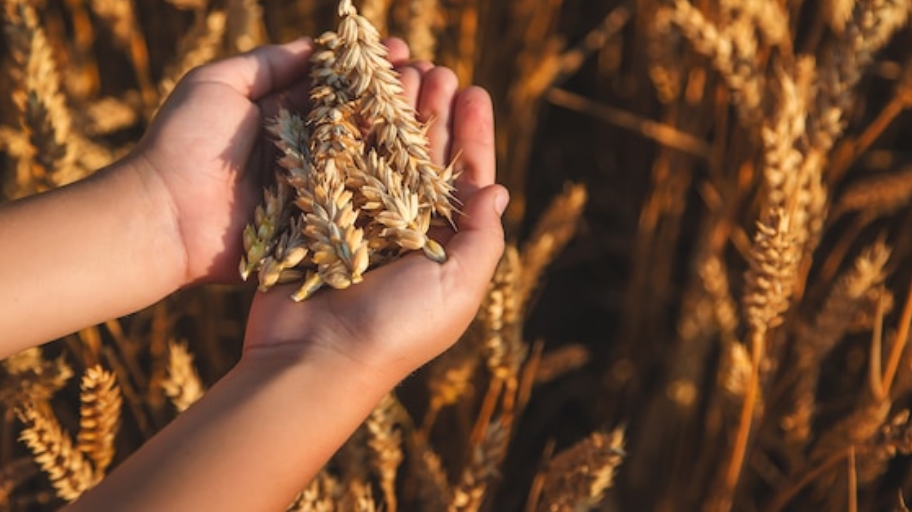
Q: the bunch of wheat ears at (348, 172), width
[millimeters] Roughly is fine.
A: My estimate is 58 millimeters.
Q: What is the distance between the camera and the bunch of wheat ears at (348, 172), in millimeters? Roughly is fine.
A: Somewhere near 468 millimeters.
